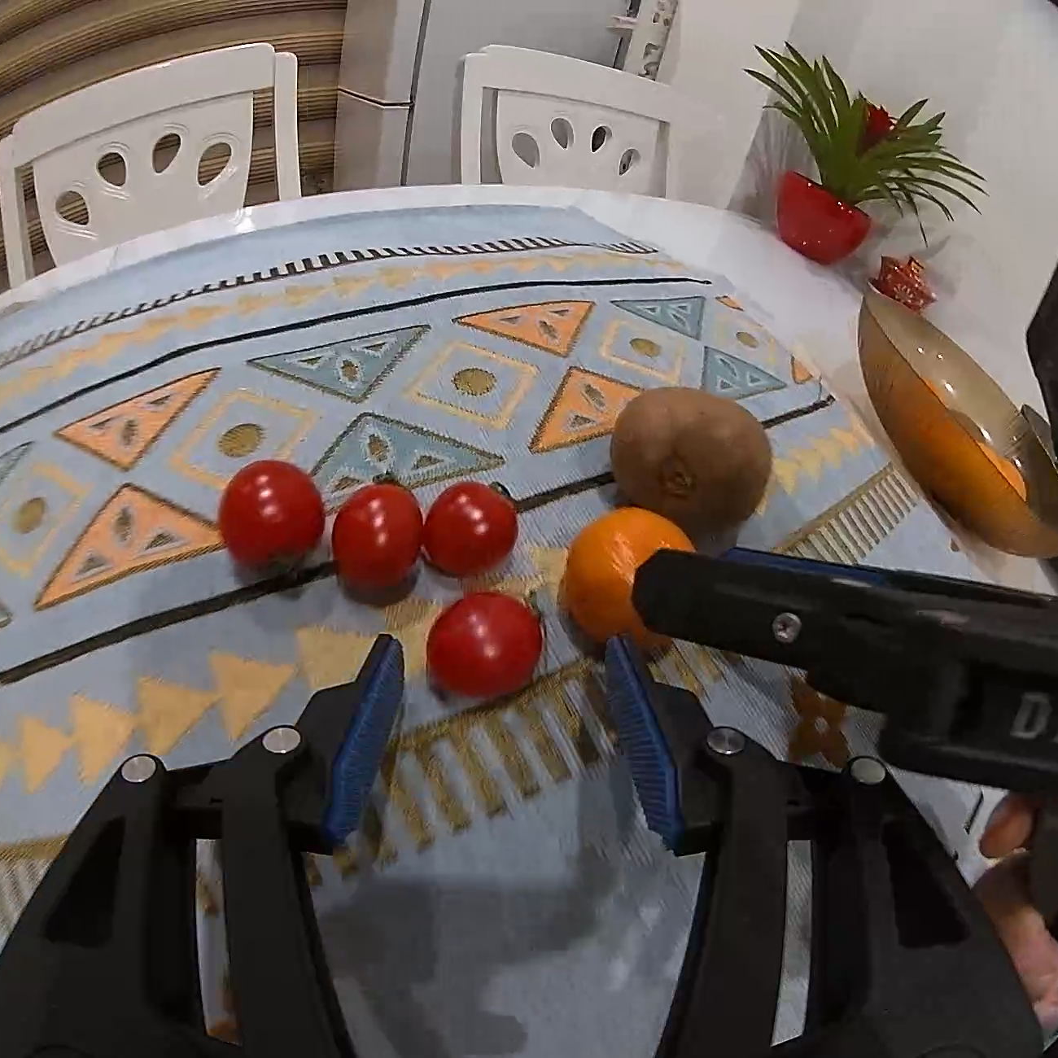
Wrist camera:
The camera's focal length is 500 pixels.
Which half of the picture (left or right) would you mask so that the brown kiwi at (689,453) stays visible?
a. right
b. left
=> b. left
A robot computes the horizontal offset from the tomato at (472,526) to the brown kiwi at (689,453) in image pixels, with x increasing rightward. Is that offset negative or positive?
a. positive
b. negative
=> a. positive
